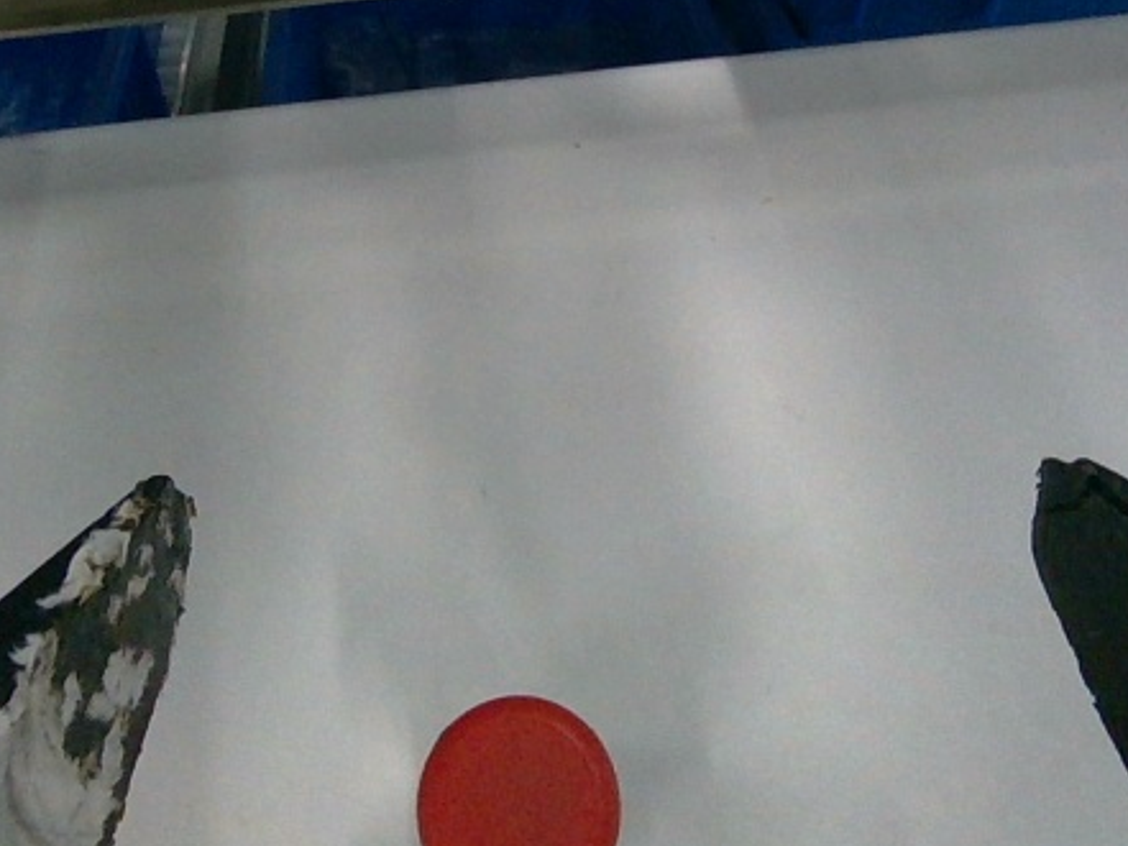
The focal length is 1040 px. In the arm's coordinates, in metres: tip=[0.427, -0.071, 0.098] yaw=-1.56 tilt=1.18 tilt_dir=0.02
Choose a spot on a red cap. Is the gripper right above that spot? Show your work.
Red cap: pixel (520, 791)
Spot straight below the gripper: (594, 760)
Offset right in the image ≈ -0.013 m
Offset up in the image ≈ -0.005 m
Image right, in the arm's axes = (cos(yaw), sin(yaw)) = (cos(-1.56), sin(-1.56)) = (0.011, -1.000)
Image up, in the arm's axes = (-sin(yaw), cos(yaw)) = (1.000, 0.011)
Move = offset right * image right + offset up * image up = -0.013 * (0.011, -1.000) + (-0.005) * (1.000, 0.011) = (-0.005, 0.013) m
New position = tip + move = (0.427, -0.071) + (-0.005, 0.013) = (0.422, -0.058) m
Distance to move = sqrt((-0.005)^2 + 0.013^2) = 0.014 m
Lined up (within 0.02 m)? 0.014 < 0.02, so yes
